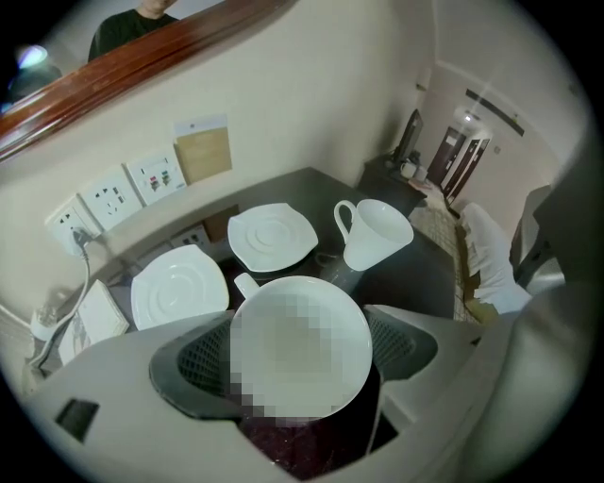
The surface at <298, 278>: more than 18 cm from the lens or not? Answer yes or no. No
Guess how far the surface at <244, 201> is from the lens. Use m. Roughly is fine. 0.31 m
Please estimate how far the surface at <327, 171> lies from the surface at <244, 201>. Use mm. 460 mm
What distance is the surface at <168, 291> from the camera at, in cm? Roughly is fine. 15 cm
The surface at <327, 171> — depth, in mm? 614 mm
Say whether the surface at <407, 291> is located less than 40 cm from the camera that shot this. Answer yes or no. Yes
